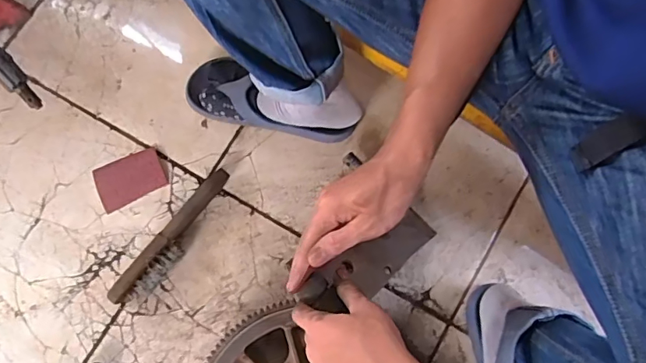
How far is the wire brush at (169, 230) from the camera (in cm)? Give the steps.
Edge pixels: (225, 171), (111, 301)
Physical span parallel to the image plane ~ 24.9 cm
Span in the image = sqrt((225 - 111)**2 + (301 - 171)**2) = 173 px
Focal length ~ 490 px
Depth = focal length * physical span / span in the image = 490 * 24.9 / 173 = 70.5 cm
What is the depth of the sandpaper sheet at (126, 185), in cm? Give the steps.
Edge pixels: (97, 193), (166, 164)
Physical span parallel to the image plane ~ 11.4 cm
Span in the image = sqrt((166 - 97)**2 + (193 - 164)**2) = 75 px
Depth = focal length * physical span / span in the image = 490 * 11.4 / 75 = 74.5 cm
